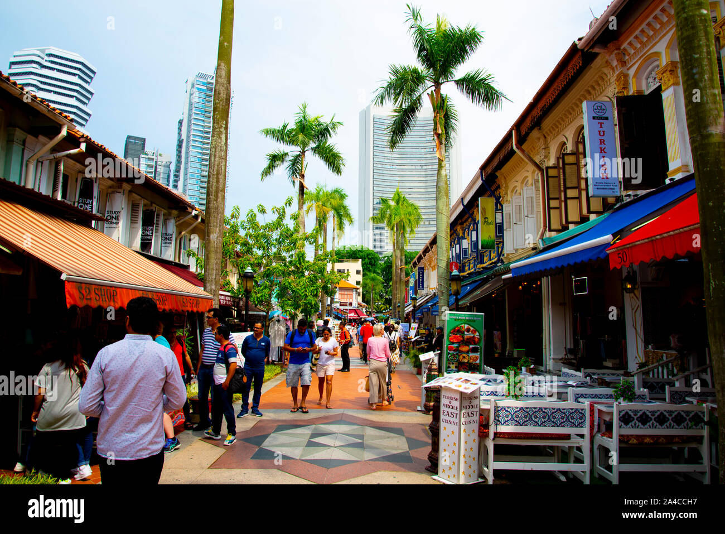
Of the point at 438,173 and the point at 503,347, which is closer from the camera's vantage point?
the point at 438,173

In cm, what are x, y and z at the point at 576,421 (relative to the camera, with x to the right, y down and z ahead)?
(245, 177, 481)

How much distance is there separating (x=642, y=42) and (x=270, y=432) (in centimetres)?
990

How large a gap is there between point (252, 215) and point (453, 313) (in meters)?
10.0

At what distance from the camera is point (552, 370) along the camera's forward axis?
11625 millimetres

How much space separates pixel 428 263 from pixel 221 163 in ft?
94.5

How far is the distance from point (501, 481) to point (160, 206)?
16.0 meters

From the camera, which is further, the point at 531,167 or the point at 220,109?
the point at 531,167

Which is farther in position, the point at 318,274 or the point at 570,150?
the point at 318,274

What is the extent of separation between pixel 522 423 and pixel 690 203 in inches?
131

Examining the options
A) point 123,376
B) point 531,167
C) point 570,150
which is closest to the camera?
point 123,376

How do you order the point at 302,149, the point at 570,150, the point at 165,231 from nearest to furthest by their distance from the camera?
1. the point at 570,150
2. the point at 165,231
3. the point at 302,149

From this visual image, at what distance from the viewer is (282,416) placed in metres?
8.06

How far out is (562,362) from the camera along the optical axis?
11547mm

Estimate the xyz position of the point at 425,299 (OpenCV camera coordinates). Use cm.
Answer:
(394, 205, 2622)

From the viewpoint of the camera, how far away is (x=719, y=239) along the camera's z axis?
3.25 meters

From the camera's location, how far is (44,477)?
14.4ft

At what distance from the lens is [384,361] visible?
8.89 m

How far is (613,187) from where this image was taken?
8.06 m

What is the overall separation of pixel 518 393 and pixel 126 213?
46.7 feet

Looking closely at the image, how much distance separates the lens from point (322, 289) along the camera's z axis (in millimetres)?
18594

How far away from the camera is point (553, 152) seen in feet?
40.2
